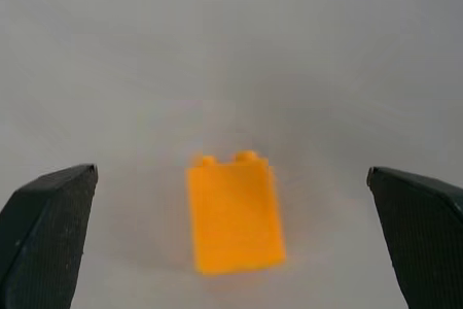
In camera coordinates, the orange cube has a depth of 0.134 meters.
To grasp the orange cube, the gripper must open about 0.029 meters.
